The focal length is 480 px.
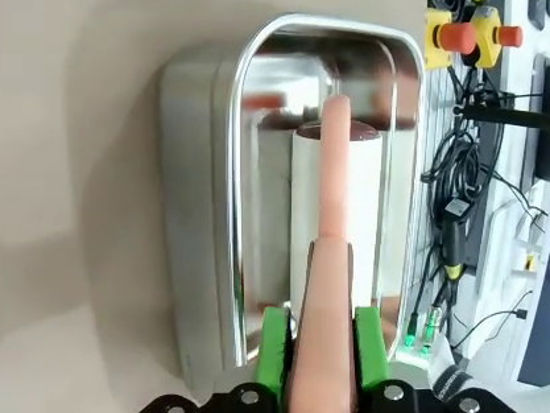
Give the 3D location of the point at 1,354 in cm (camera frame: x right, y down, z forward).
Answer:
(-10.0, 5.3, 14.9)

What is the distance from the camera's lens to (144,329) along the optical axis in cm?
19.8

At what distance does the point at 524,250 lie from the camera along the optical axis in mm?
1146

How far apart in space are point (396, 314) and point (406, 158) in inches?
3.47

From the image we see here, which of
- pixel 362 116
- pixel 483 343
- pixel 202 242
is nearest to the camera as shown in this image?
pixel 202 242

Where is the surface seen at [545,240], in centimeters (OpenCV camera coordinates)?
(54.8, 7.0, 86.6)

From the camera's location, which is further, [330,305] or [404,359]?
[404,359]

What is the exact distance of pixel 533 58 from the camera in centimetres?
92.9

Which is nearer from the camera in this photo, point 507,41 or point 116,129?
point 116,129

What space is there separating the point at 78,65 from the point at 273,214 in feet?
0.41

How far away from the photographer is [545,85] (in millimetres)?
1044

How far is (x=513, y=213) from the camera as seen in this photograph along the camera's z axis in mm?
999

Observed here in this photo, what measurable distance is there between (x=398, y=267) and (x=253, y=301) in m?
0.08

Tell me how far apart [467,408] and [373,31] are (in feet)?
0.47

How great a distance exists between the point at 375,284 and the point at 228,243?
13.2 centimetres

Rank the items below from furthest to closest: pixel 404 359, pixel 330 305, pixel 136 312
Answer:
pixel 404 359
pixel 136 312
pixel 330 305

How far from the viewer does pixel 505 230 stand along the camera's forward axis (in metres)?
0.96

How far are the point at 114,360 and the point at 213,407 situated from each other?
0.10 meters

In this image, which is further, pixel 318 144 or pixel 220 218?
pixel 318 144

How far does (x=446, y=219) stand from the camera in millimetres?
739

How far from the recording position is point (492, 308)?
1027 millimetres

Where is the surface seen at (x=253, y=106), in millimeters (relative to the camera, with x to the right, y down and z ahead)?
(-10, -46, 217)

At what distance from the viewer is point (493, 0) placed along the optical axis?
2.528 feet
